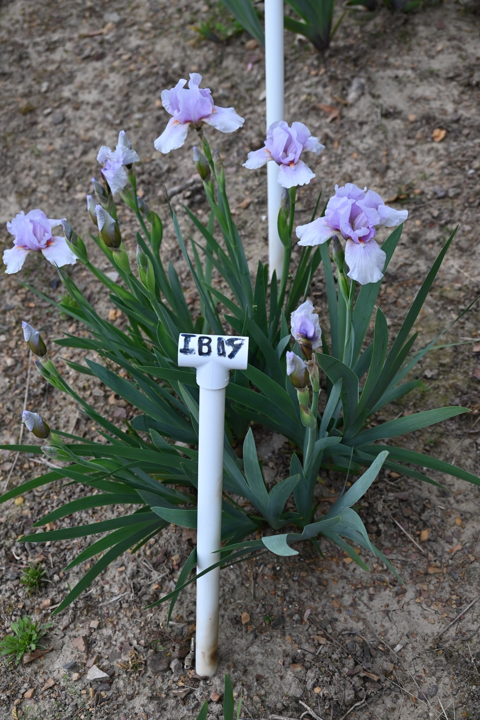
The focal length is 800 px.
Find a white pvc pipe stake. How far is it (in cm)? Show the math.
Position in the image: (210, 474)
Opposite edges: (207, 675), (213, 335)
Size in the image = √((213 − 207)² + (675 − 335)²) = 340 px
Real size ≈ 32.0 cm
Distance from the camera = focal length × real size ÷ size in the image = 800 × 32.0 ÷ 340 = 75.3 cm
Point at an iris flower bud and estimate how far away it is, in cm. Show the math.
Position in the image: (75, 242)
Opposite edges: (62, 220), (86, 261)
Size in the image = √((86 − 62)² + (261 − 220)²) = 48 px
Real size ≈ 5.2 cm
Distance from the camera = focal length × real size ÷ size in the image = 800 × 5.2 ÷ 48 = 86.7 cm
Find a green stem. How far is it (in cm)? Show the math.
Position in the image: (287, 249)
Opposite edges: (280, 308), (294, 187)
Size in the image = √((294 − 280)² + (308 − 187)²) = 122 px
Real size ≈ 14.9 cm
Distance from the camera = focal length × real size ÷ size in the image = 800 × 14.9 ÷ 122 = 97.7 cm
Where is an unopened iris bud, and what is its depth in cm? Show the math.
Position in the image: (306, 329)
Opposite edges: (303, 302), (310, 359)
Size in the image = √((310 − 303)² + (359 − 302)²) = 57 px
Real size ≈ 5.2 cm
Distance from the camera = focal length × real size ÷ size in the image = 800 × 5.2 ÷ 57 = 73.0 cm
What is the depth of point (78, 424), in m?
1.157
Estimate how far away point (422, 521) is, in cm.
98.4
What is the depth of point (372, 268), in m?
0.746
